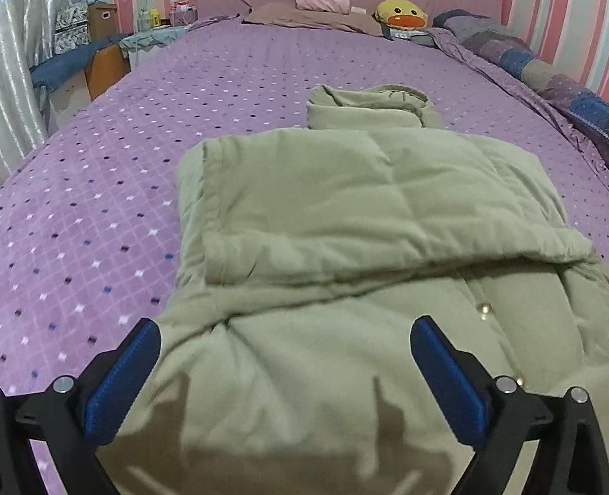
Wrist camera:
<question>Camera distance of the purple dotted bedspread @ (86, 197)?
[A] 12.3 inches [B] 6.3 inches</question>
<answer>[A] 12.3 inches</answer>
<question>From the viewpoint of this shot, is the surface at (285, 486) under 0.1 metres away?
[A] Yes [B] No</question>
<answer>[B] No</answer>
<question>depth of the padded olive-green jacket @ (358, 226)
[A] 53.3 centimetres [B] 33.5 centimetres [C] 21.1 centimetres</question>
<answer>[C] 21.1 centimetres</answer>
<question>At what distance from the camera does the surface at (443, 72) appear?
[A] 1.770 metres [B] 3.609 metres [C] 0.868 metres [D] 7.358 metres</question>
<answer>[C] 0.868 metres</answer>
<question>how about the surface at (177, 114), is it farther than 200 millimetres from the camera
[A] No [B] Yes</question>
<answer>[B] Yes</answer>
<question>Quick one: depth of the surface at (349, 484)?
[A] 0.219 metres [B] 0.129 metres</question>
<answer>[B] 0.129 metres</answer>
